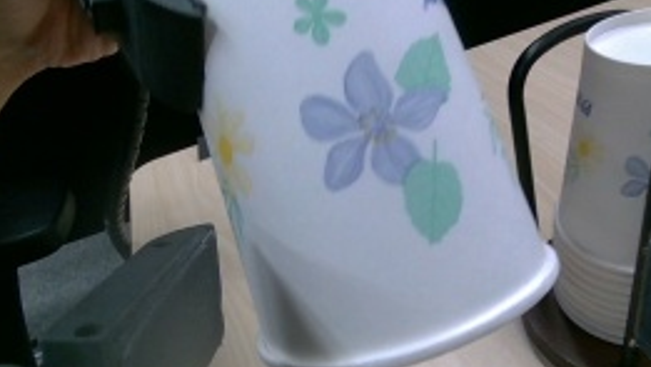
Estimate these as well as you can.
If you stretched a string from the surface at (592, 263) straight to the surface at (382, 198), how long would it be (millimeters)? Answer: They're about 147 mm apart.
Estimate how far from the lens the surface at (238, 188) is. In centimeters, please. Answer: Maybe 10.7 cm.
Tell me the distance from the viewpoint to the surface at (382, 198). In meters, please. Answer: Somewhere near 0.096 m.
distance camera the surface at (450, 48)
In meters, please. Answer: It's about 0.104 m away.
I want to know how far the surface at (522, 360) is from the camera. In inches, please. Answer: I'd say 9.3 in.
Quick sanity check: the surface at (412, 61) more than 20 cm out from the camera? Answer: nope
